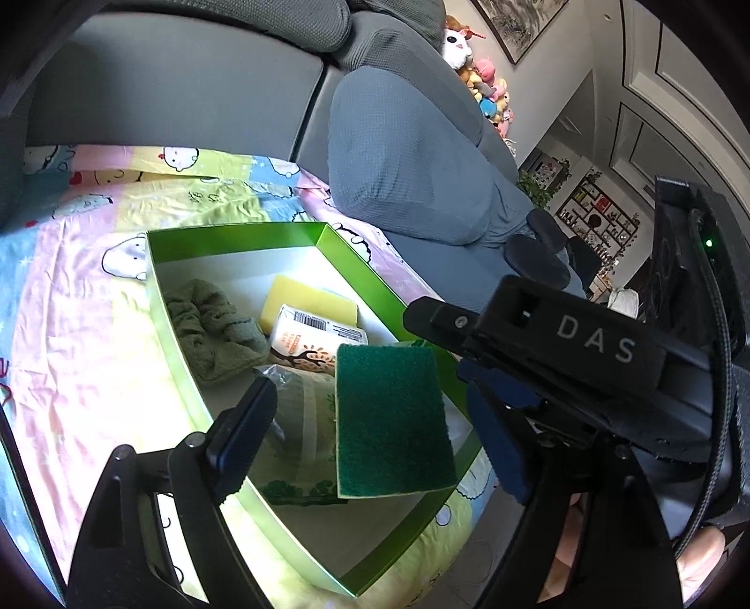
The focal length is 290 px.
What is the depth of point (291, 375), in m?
0.174
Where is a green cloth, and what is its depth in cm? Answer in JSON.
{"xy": [222, 343], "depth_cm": 19.8}
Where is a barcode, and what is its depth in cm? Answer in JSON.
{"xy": [303, 318], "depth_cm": 21.7}
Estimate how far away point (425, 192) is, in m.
0.622
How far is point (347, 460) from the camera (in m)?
0.127
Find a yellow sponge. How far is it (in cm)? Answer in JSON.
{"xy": [334, 307], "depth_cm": 28.5}
